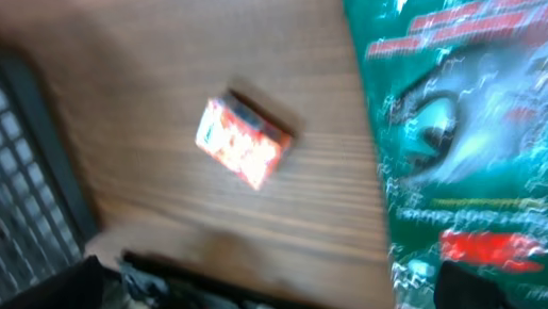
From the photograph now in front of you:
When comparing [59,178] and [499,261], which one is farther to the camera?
[59,178]

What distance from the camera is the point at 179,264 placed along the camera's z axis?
1.631ft

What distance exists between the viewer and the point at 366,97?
0.243 metres

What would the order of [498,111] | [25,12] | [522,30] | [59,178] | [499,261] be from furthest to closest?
[59,178] → [25,12] → [499,261] → [498,111] → [522,30]

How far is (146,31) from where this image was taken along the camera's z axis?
0.306 meters

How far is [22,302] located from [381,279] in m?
0.319

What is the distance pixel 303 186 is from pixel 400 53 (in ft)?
0.488

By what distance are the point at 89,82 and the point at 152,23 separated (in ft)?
0.433

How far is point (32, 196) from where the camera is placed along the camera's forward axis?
439 millimetres

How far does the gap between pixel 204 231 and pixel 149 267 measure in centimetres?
17.4

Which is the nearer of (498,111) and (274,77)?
(498,111)

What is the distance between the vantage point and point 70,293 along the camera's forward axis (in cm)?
7.9

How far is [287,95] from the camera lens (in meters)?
0.276

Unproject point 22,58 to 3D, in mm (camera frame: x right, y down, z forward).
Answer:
(-307, -118, 412)

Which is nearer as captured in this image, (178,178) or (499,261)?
(499,261)

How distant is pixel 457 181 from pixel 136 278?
0.485 m

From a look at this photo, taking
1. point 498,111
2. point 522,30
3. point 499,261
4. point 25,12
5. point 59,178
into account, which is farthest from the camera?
point 59,178

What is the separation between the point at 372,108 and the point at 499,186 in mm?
95

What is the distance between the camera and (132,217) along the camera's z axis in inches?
19.29

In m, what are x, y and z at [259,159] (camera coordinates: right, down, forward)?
(-0.012, 0.004, 0.285)

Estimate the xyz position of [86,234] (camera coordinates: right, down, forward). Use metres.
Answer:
(-0.292, 0.125, 0.533)

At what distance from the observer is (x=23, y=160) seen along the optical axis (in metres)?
0.423

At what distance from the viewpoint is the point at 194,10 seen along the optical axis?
274 millimetres
